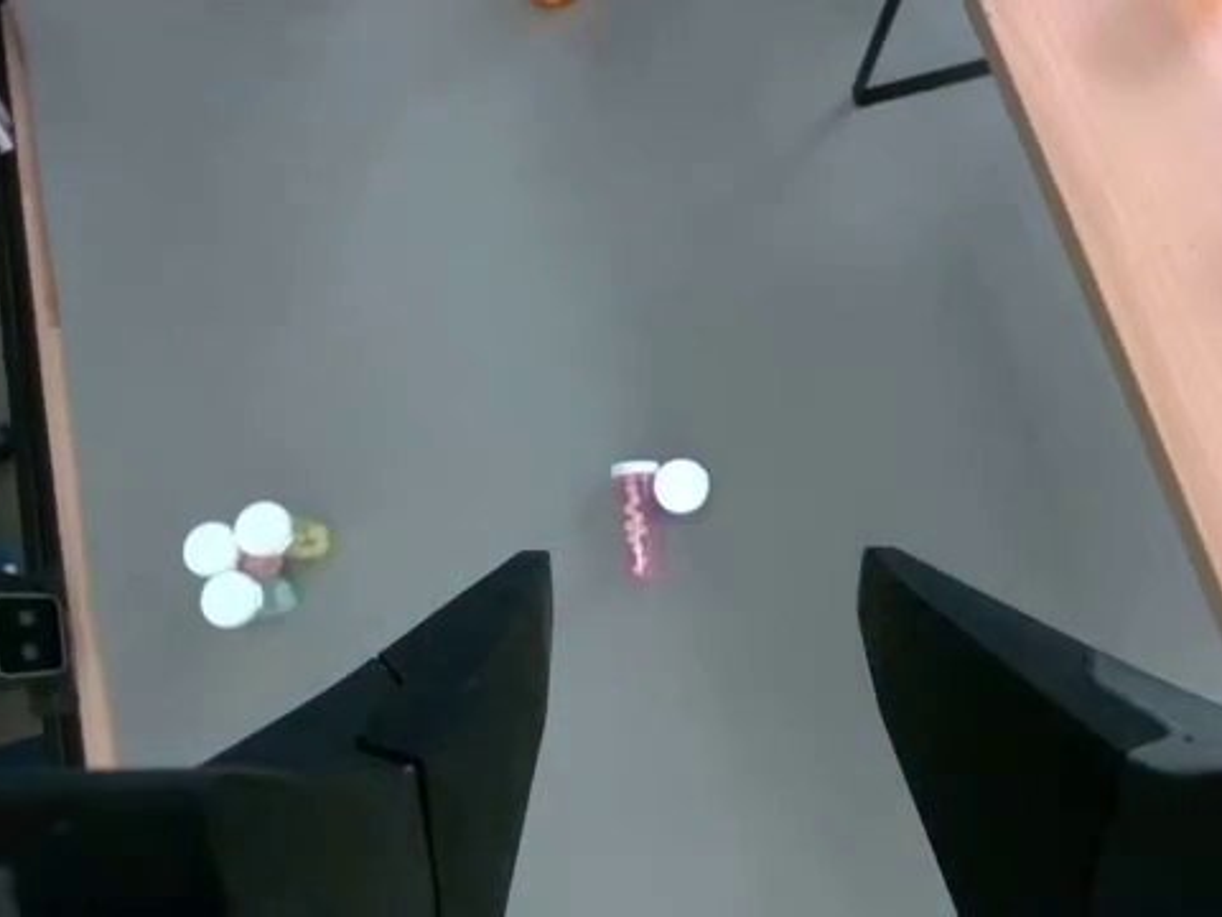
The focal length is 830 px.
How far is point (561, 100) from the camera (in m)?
0.516
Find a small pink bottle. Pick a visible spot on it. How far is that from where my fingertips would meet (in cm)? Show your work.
Where the fingertips would meet: at (725, 597), depth ≈ 10.9 cm
Small pink bottle: at (632, 472), depth ≈ 45.0 cm
Ahead = object depth - fingertip depth = 45.0 - 10.9 = 34.1 cm
Right of the fingertips ≈ -1.7 cm
Down from the fingertips ≈ -1.0 cm
Straight-line distance = sqrt(ahead^2 + right^2 + down^2) = sqrt(34.1^2 + (-1.7)^2 + (-1.0)^2) = 34.2 cm
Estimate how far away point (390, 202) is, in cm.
50.6
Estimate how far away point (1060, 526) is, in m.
0.451
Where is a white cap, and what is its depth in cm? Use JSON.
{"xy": [683, 475], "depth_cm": 40.3}
